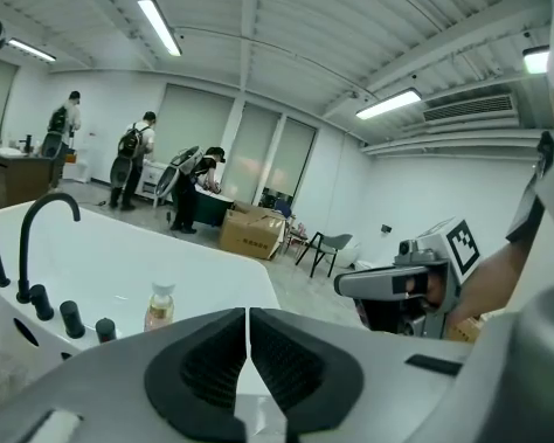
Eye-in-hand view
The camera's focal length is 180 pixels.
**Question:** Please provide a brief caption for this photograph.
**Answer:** Gripper's view of a workshop with several people

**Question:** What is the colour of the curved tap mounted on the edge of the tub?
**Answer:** The curved tap is black.

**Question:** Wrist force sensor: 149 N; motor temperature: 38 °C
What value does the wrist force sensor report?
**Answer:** 149 N

**Question:** Checking: how far is the bottle seen at x=159, y=307 from my camera right now?
**Answer:** 0.22 metres.

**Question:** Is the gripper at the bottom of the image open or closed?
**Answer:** Nearly closed, with a narrow gap

